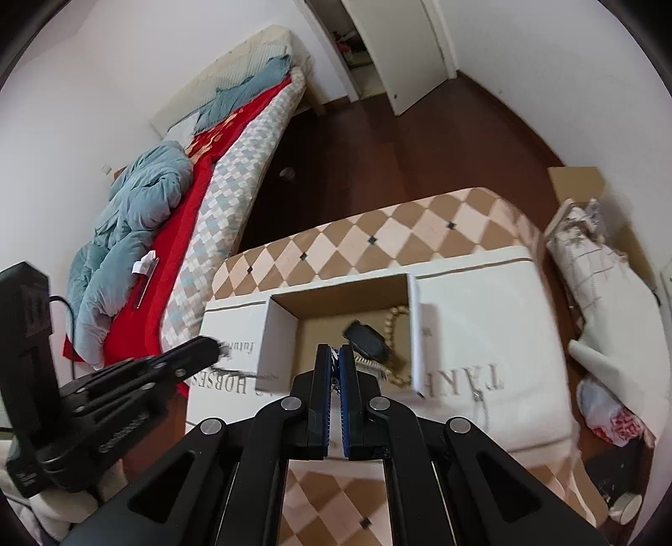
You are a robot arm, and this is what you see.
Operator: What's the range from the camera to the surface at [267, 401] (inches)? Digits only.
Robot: 13.1
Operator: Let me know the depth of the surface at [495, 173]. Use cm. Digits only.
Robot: 88.3
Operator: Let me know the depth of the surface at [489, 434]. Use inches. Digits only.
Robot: 8.0
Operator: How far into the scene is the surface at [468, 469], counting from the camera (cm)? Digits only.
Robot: 4.4
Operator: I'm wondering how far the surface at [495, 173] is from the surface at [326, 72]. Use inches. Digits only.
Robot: 62.5
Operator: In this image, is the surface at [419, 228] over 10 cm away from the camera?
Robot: yes
